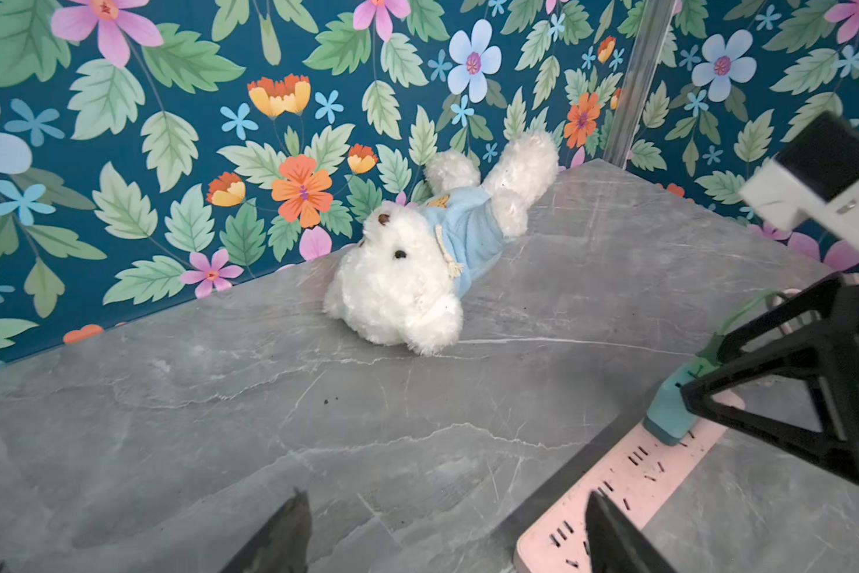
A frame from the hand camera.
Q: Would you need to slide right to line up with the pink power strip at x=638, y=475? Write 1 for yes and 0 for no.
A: 1
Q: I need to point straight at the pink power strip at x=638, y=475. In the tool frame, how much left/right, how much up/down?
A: right: 13.1cm, then down: 14.7cm
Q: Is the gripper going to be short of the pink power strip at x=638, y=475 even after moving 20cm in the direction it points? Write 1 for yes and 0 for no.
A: 0
